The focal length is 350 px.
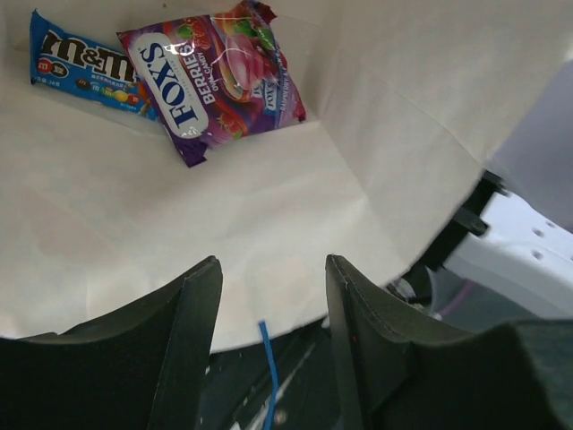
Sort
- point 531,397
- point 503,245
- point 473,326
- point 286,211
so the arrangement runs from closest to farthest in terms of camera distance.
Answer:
1. point 531,397
2. point 503,245
3. point 286,211
4. point 473,326

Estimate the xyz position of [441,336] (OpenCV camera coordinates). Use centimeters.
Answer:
(2.7, 2.1, 6.2)

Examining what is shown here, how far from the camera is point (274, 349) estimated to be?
0.307m

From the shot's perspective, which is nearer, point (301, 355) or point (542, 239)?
point (542, 239)

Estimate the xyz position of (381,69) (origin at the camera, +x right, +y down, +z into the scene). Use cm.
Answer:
(7.0, -11.4, 26.5)

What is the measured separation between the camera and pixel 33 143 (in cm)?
27.7

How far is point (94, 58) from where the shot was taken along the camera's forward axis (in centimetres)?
29.3

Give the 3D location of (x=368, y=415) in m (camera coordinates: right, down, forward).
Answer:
(0.017, 0.042, 0.074)

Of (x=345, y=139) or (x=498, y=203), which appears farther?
(x=345, y=139)

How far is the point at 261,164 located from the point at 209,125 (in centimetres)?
5.7

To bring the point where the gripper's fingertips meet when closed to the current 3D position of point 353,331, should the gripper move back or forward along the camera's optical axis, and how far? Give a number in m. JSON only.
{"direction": "back", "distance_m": 0.060}

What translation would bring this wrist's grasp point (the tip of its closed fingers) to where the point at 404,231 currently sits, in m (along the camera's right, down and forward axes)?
(0.087, -0.010, 0.096)

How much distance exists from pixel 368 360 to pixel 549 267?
0.718ft

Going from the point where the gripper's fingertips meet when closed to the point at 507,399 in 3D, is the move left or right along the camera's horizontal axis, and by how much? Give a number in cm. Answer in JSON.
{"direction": "right", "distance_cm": 2.8}

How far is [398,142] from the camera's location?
25.0 centimetres

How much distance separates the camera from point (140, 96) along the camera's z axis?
1.007ft

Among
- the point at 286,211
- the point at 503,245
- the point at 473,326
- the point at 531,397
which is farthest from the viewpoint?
the point at 473,326

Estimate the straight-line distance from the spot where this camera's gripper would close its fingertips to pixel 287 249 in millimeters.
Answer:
113

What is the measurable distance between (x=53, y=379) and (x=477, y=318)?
18.21 inches

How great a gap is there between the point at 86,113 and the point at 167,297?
272mm

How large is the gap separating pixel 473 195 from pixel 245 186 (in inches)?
7.15

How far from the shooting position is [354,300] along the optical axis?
0.094m

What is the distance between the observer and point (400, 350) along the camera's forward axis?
0.172ft

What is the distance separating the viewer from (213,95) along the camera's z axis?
0.314 m

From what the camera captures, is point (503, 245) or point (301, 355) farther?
point (301, 355)

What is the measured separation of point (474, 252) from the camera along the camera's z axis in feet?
0.794

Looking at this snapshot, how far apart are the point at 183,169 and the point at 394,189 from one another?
18.3 centimetres
